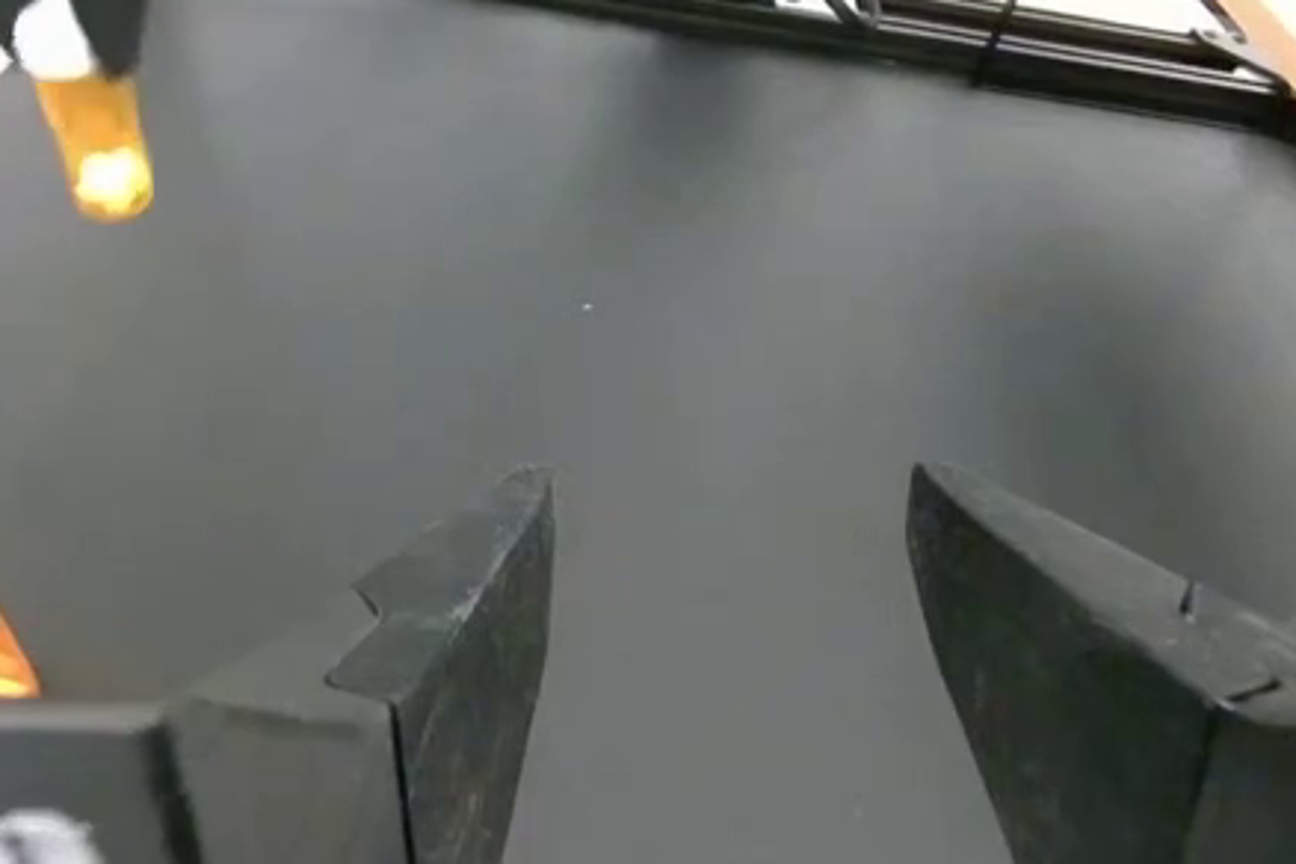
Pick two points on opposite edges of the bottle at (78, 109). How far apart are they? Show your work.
Real size ≈ 2.4 cm
Edges: (48, 121), (134, 88)
Size in the image = √((134 − 48)² + (121 − 88)²) = 92 px
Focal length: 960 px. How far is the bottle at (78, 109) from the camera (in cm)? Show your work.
Depth = focal length × real size ÷ size in the image = 960 × 2.4 ÷ 92 = 25.0 cm
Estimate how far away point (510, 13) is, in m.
0.543
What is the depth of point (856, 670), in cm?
29.0
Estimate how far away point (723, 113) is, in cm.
50.2
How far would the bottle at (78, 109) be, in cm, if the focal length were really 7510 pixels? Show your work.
Depth = focal length × real size ÷ size in the image = 7510 × 2.4 ÷ 92 = 195.9 cm
